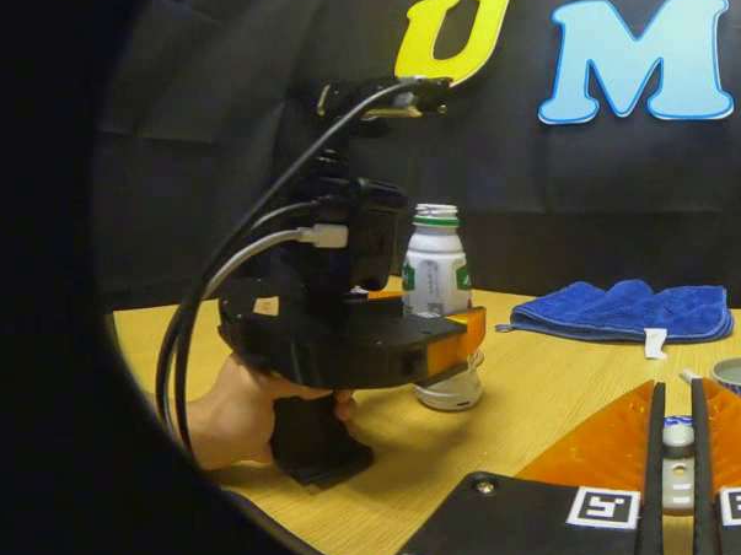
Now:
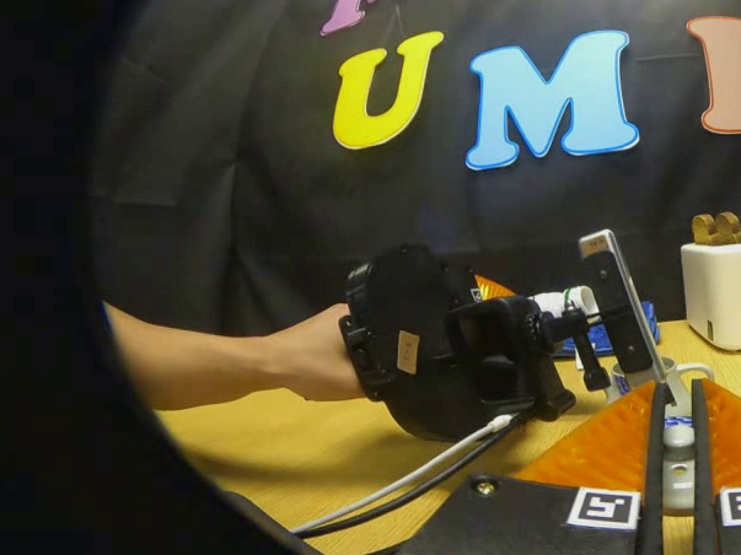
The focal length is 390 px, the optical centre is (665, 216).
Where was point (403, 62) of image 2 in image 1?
[478, 7]
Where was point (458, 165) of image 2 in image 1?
[530, 117]
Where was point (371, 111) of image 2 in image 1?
[439, 54]
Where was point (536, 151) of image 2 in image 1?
[618, 110]
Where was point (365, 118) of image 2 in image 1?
[431, 61]
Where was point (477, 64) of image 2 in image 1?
[560, 14]
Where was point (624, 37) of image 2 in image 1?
[723, 2]
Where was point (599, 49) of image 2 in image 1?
[695, 11]
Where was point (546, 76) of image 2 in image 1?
[635, 33]
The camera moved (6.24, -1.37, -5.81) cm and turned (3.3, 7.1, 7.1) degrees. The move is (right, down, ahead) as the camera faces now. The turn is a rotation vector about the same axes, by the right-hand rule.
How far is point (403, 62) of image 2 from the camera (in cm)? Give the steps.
Same point in image 1: (478, 7)
Lens distortion: too large to triangulate
Estimated depth: about 70.9 cm
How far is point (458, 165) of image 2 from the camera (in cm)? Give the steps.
Same point in image 1: (530, 117)
Lens distortion: too large to triangulate
Estimated depth: about 71.1 cm
